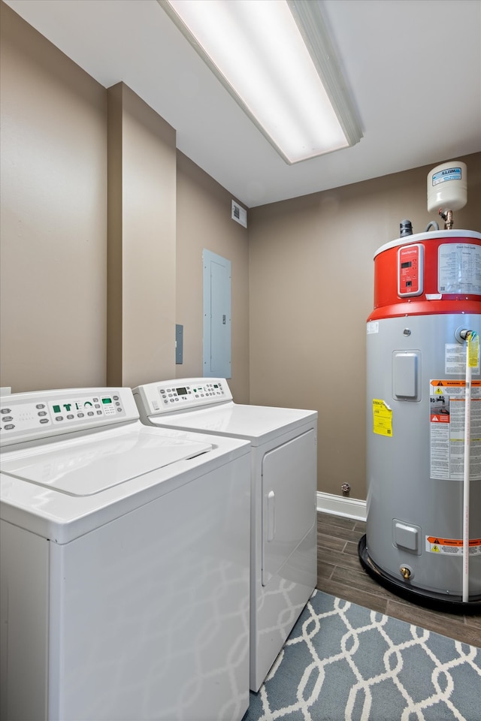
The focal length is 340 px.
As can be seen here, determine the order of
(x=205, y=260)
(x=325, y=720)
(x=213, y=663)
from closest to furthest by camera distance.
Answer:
1. (x=213, y=663)
2. (x=325, y=720)
3. (x=205, y=260)

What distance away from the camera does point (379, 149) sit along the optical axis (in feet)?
7.14

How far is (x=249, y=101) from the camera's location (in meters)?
1.70

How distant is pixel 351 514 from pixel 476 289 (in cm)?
180

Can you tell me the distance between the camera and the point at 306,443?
161 centimetres

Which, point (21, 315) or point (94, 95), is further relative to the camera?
point (94, 95)

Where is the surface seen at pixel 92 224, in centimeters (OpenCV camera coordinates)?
(-72, -66, 165)

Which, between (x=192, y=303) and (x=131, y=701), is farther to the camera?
(x=192, y=303)

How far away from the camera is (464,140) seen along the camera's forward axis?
2.06 metres

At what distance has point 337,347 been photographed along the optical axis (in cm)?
267

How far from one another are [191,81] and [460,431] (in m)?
2.14

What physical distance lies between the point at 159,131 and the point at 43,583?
83.1 inches

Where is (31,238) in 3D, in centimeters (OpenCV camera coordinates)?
(-86, -50, 139)

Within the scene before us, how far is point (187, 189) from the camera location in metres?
2.28

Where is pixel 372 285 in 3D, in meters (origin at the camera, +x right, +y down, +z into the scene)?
(0.98, -0.56, 2.52)

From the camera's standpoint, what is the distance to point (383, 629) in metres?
1.53

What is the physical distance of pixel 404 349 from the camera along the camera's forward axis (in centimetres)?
175

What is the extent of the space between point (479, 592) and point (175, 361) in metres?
1.97

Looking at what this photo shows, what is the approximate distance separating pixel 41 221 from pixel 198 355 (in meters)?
1.23

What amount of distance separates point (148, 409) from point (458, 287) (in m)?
1.60

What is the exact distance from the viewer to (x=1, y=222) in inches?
50.9

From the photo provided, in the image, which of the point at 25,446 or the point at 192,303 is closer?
the point at 25,446

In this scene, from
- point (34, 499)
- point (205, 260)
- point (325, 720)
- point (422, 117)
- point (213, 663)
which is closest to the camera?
point (34, 499)
